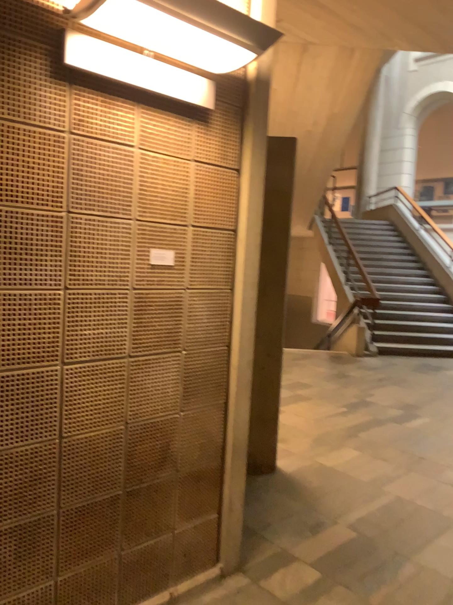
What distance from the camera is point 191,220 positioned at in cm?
198

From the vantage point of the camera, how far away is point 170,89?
179 centimetres

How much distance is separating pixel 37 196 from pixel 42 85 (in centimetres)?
34

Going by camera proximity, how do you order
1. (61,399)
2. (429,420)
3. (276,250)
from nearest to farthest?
(61,399), (276,250), (429,420)

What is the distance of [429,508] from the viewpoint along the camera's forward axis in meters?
3.10

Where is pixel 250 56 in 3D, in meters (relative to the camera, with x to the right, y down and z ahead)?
(0.08, -0.83, 1.71)

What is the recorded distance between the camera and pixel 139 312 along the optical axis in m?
1.87

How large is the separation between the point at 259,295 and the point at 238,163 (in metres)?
1.27

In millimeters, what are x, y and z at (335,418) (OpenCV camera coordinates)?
(1005, 1097, 4684)

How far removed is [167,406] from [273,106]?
3660mm

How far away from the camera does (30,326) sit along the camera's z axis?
62.6 inches

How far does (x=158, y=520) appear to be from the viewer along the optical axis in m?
2.03

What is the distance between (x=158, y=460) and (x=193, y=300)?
66cm

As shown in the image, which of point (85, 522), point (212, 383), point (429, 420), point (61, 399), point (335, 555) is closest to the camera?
point (61, 399)

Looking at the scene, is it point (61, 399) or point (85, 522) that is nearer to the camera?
point (61, 399)

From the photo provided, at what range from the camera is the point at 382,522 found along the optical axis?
2875mm

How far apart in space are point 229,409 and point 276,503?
1121 millimetres

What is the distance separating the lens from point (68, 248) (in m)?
1.65

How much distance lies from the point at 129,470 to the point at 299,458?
210 centimetres

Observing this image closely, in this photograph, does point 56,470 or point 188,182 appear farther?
point 188,182

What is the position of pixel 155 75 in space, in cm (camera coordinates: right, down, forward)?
(-25, -78, 175)

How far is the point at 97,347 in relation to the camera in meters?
1.76
